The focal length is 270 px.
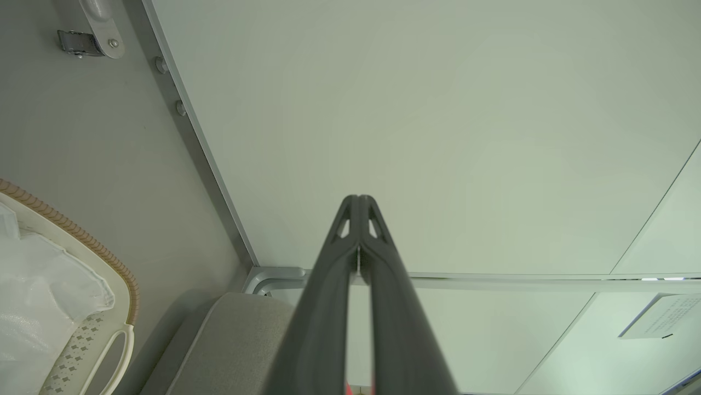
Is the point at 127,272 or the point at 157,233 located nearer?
the point at 127,272

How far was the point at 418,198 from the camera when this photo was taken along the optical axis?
0.672 meters

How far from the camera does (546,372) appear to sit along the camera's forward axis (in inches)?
42.82

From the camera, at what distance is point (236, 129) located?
0.609 m

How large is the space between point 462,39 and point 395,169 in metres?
0.290

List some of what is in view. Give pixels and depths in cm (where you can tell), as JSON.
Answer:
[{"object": "seat", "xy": [240, 340], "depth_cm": 56.4}, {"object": "white sheet", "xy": [38, 297]}]

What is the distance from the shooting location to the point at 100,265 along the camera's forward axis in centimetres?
33.3

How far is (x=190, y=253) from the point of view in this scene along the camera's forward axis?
2.254ft

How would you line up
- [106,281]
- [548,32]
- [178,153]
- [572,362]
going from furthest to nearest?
1. [572,362]
2. [178,153]
3. [548,32]
4. [106,281]

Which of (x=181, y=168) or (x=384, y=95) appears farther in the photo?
(x=181, y=168)

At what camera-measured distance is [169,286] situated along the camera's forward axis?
612 millimetres

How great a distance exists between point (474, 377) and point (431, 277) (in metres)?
0.782

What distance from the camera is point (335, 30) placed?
48.0 centimetres

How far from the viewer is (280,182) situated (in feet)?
2.242

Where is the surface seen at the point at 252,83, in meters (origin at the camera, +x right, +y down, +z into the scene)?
(-0.202, -0.216, 0.547)

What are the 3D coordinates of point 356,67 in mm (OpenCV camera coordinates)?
(11, -232, 512)

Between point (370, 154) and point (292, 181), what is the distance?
0.212 meters

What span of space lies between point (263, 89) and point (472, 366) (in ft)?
4.470
